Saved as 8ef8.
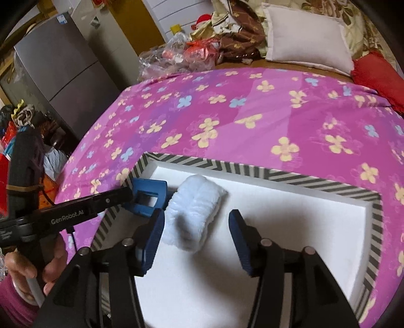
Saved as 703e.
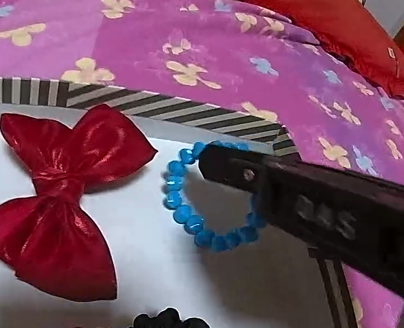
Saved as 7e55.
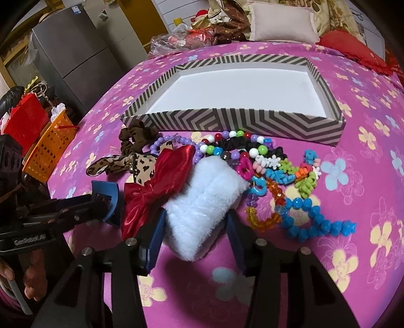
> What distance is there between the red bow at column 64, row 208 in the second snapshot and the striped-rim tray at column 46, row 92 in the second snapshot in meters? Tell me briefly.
Just about 0.076 meters.
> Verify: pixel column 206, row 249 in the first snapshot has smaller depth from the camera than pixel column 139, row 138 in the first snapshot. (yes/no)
Yes.
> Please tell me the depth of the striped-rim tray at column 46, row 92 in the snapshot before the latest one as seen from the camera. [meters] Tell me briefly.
I'd say 0.183 meters.
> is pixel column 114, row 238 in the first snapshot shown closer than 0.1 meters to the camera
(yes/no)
No.
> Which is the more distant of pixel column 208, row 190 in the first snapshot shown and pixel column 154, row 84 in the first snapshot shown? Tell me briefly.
Pixel column 154, row 84 in the first snapshot shown.
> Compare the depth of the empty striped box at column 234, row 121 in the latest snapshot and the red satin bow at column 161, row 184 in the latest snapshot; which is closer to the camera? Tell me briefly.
The red satin bow is nearer the lens.
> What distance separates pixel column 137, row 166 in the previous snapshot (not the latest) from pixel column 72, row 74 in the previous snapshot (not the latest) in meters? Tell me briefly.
~0.117 meters
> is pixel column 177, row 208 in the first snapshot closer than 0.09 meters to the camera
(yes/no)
No.
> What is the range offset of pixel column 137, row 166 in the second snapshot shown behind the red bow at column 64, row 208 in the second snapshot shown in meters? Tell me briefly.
0.030 meters.
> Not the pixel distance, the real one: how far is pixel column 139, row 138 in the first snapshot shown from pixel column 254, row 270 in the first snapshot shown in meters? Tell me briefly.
The distance is about 0.346 meters.
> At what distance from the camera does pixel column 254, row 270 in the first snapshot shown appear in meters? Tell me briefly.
It's 0.063 meters away.
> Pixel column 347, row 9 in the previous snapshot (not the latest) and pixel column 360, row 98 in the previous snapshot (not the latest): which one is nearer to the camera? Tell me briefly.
It looks like pixel column 360, row 98 in the previous snapshot (not the latest) is nearer.
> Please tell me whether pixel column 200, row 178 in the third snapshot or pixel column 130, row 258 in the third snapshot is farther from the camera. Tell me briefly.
Pixel column 200, row 178 in the third snapshot is the farther one.
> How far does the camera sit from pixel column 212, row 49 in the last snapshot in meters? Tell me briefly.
Around 0.500 meters.
